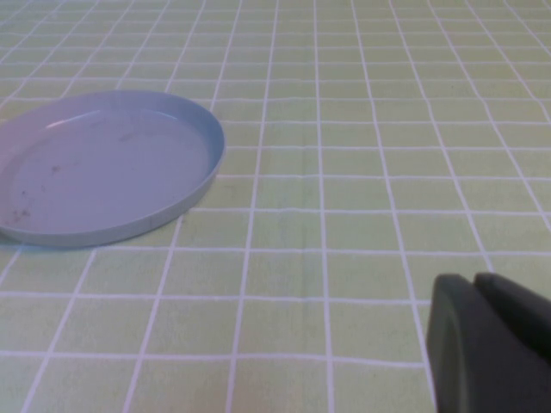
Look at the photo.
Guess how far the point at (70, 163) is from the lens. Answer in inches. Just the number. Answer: 16.5
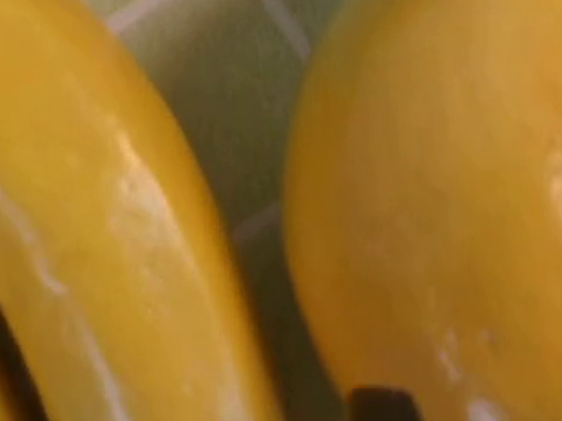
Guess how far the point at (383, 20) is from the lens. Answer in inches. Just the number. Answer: 5.7
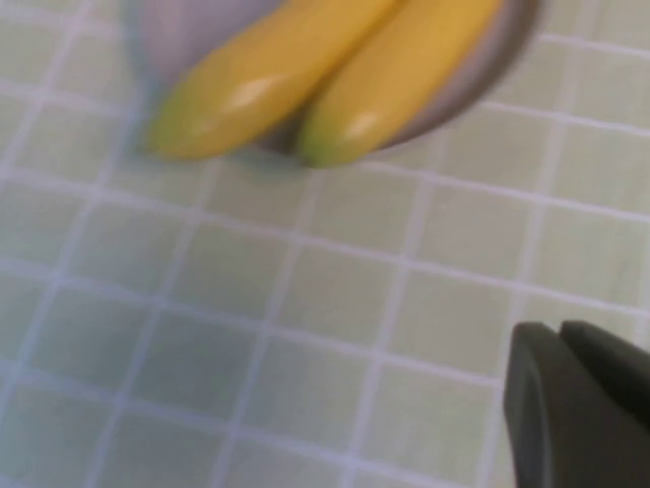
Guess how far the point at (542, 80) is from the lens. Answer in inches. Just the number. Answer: 11.7
